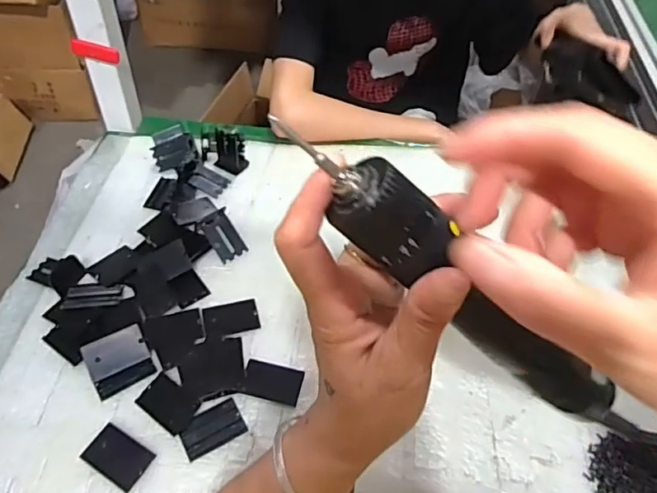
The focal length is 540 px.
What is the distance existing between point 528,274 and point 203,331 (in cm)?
42.8

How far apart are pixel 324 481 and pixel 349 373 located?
0.259ft

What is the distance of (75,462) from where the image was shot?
455 mm

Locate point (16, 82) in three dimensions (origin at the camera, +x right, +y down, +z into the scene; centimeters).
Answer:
(-108.4, -56.9, 179.4)

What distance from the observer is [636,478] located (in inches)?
18.68

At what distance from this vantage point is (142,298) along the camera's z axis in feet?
1.819

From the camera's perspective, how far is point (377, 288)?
0.251 m

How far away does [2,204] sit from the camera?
170.3 centimetres

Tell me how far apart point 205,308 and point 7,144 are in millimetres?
1624

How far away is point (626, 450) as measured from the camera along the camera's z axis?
0.489 meters

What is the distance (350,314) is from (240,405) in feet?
0.988

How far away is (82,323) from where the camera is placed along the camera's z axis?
0.526 meters

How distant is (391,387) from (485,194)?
0.091m

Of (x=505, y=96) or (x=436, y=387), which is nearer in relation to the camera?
(x=436, y=387)

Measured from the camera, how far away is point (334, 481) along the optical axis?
27.8cm

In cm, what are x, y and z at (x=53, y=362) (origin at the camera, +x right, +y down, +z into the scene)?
(-26.4, 11.1, 51.0)

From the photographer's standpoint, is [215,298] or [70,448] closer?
[70,448]

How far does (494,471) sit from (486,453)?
0.052ft

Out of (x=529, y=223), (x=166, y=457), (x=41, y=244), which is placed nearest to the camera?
(x=529, y=223)

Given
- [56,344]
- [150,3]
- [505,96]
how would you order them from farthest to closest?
1. [150,3]
2. [505,96]
3. [56,344]

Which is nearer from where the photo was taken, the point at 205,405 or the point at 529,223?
the point at 529,223

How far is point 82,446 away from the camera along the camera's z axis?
0.462 meters

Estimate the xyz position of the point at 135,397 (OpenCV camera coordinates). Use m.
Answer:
(-0.179, 0.139, 0.496)
